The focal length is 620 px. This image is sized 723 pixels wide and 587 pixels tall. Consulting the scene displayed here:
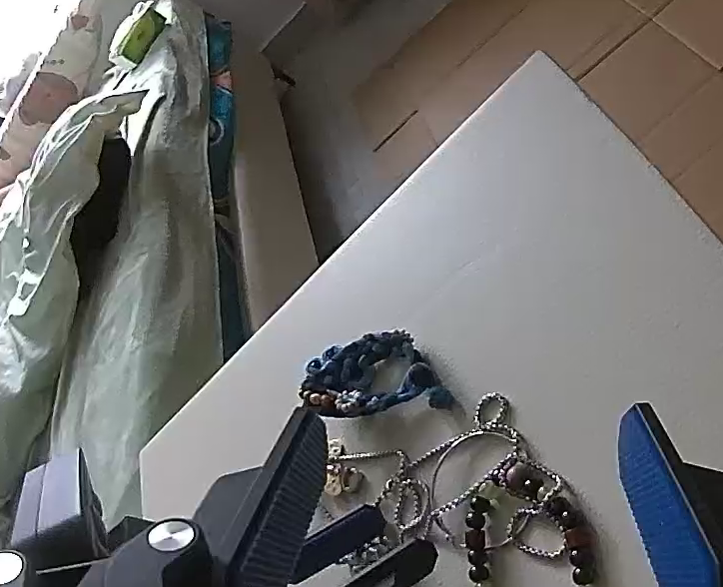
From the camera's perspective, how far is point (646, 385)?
0.670 ft

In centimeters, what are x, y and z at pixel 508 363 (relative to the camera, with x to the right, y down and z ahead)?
(6.2, 3.0, 25.7)

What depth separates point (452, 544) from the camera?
0.24 meters

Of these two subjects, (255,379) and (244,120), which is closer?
(255,379)

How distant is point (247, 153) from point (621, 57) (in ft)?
2.25

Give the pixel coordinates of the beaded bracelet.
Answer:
[536,560]

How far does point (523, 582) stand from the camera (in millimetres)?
213

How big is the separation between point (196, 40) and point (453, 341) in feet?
4.15

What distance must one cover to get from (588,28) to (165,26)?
91.7cm

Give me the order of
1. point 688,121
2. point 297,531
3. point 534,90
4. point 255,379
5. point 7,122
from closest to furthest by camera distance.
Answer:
point 297,531 → point 534,90 → point 255,379 → point 688,121 → point 7,122

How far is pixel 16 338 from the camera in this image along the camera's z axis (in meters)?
0.80

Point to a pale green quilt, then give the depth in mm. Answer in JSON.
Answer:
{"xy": [47, 261], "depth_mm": 827}

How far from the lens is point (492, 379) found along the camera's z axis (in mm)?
261

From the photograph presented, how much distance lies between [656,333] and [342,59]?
4.863ft

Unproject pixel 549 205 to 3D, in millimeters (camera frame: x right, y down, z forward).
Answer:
(85, -40, 268)

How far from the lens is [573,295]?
24.3 centimetres

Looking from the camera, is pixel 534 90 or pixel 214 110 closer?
pixel 534 90

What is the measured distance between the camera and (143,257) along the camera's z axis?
0.74m

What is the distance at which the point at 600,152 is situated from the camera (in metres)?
0.26
